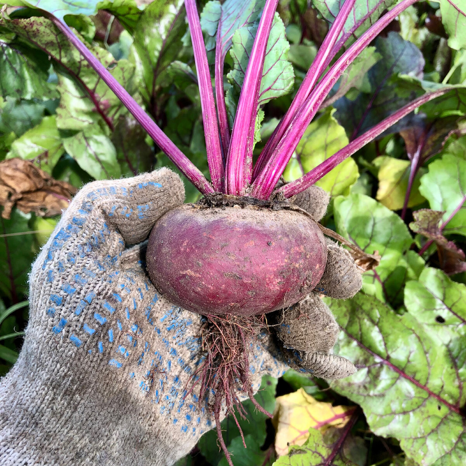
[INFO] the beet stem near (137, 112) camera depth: 25.3 cm
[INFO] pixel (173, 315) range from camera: 24.4 cm
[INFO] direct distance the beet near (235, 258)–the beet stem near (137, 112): 10.8 cm
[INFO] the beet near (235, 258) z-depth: 21.1 cm
